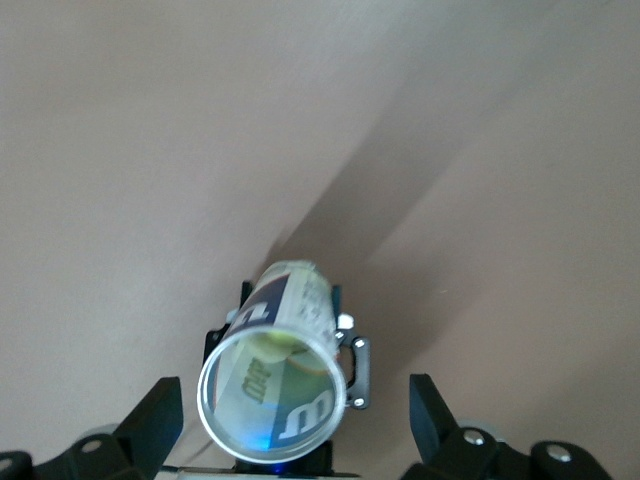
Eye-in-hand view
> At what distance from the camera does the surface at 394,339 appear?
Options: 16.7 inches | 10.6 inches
16.7 inches
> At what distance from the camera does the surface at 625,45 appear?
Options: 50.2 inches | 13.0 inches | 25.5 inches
13.0 inches
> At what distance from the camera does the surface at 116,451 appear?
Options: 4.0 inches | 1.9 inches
4.0 inches
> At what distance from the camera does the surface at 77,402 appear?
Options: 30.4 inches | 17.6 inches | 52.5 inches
17.6 inches
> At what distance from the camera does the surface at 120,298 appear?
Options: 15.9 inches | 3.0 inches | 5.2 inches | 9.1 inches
15.9 inches
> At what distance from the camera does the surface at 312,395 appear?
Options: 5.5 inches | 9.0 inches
9.0 inches
